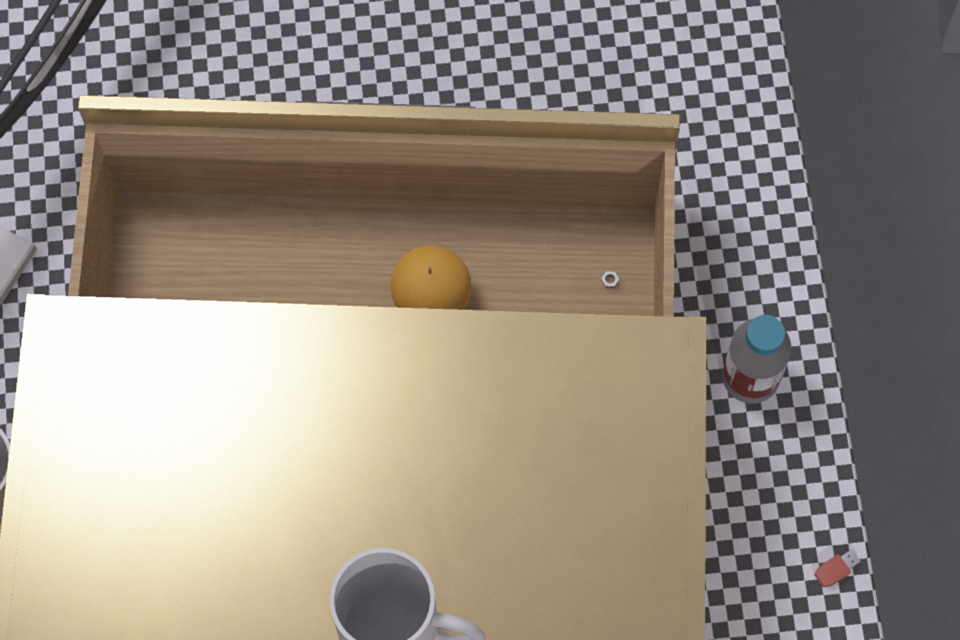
* **the spot at x=215, y=584 depth:** 5 ft.
* **camera-to-plug at pixel x=836, y=569 distance:** 6 ft.
* **the spot at x=830, y=423 to the spot at x=568, y=482 straight line:** 1 ft.
* **depth at the spot at x=830, y=423:** 6 ft.
* **the spot at x=26, y=482 distance from lens:** 6 ft.
* **the bottle at pixel x=756, y=359 camera depth:** 6 ft.
* **depth at the spot at x=639, y=528:** 5 ft.
